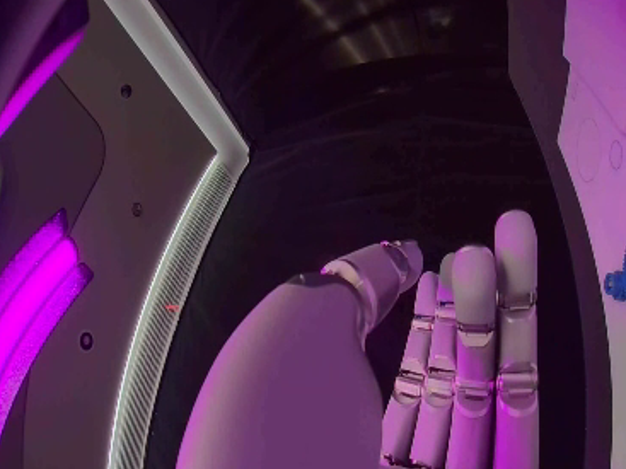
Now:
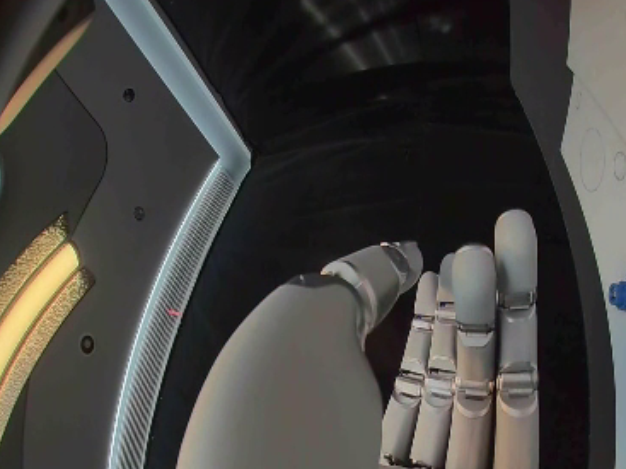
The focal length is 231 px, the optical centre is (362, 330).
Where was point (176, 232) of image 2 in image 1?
[174, 228]
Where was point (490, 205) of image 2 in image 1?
[487, 200]
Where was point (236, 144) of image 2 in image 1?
[234, 138]
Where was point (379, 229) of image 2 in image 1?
[377, 224]
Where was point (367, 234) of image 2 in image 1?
[366, 229]
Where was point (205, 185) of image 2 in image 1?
[203, 180]
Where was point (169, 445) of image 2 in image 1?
[169, 441]
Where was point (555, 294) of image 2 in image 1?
[552, 288]
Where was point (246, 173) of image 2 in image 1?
[244, 167]
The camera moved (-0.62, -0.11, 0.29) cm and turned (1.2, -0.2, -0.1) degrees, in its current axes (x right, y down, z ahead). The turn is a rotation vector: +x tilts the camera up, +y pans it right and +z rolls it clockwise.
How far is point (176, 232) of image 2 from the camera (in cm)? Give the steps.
Same point in image 1: (174, 228)
Lens distortion: too large to triangulate
Estimated depth: about 118.9 cm
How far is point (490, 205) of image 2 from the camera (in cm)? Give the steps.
Same point in image 1: (487, 200)
Lens distortion: too large to triangulate
Estimated depth: about 67.1 cm
